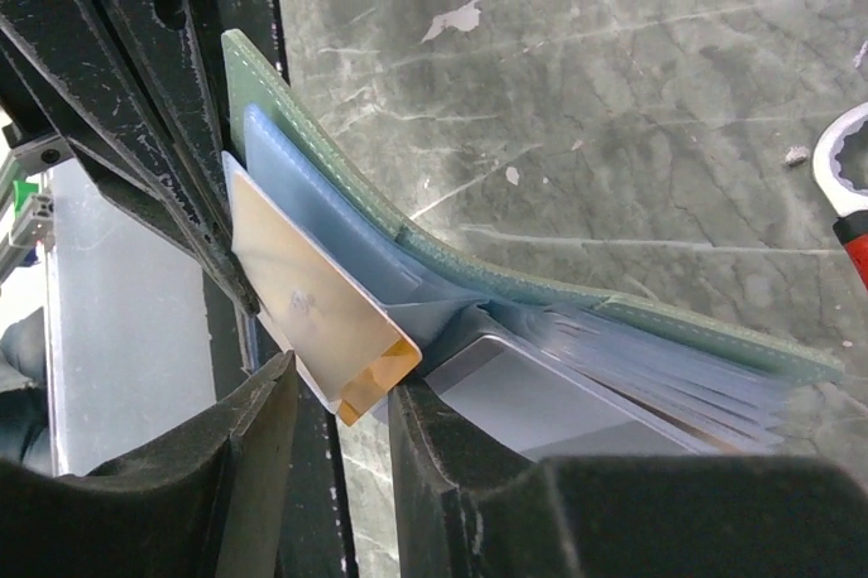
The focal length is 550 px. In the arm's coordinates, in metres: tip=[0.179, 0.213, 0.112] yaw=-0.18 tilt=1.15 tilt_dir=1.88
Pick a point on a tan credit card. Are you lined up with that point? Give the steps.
Tan credit card: at (325, 321)
Where the gripper would land, going straight down: (338, 369)
Gap right in the picture ≈ 0.013 m, ignoring height (the point only appears left of the landing spot because of the viewpoint)
Gap up in the picture ≈ 0.013 m
Picture right, in the arm's axes = (cos(yaw), sin(yaw)) = (cos(-0.18), sin(-0.18)) = (0.984, -0.179)
Picture up, in the arm's axes = (-sin(yaw), cos(yaw)) = (0.179, 0.984)
Move = gap right × picture right + gap up × picture up = 0.013 × (0.984, -0.179) + 0.013 × (0.179, 0.984) = (0.015, 0.010) m
New position = tip + move = (0.179, 0.213) + (0.015, 0.010) = (0.194, 0.223) m
Distance to move = √(0.015² + 0.010²) = 0.018 m
Lined up (within 0.02 m)? 0.018 < 0.02, so yes
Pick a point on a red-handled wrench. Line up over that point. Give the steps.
Red-handled wrench: at (857, 205)
Where the gripper would land, going straight down: (338, 369)
Gap right in the picture ≈ 0.100 m
Gap up in the picture ≈ 0.044 m
Picture right, in the arm's axes = (cos(yaw), sin(yaw)) = (cos(-0.18), sin(-0.18)) = (0.984, -0.179)
Picture up, in the arm's axes = (-sin(yaw), cos(yaw)) = (0.179, 0.984)
Move = gap right × picture right + gap up × picture up = 0.100 × (0.984, -0.179) + 0.044 × (0.179, 0.984) = (0.106, 0.025) m
New position = tip + move = (0.179, 0.213) + (0.106, 0.025) = (0.285, 0.238) m
Distance to move = √(0.106² + 0.025²) = 0.109 m
Lined up already (within 0.02 m)? 0.109 ≥ 0.02, so no
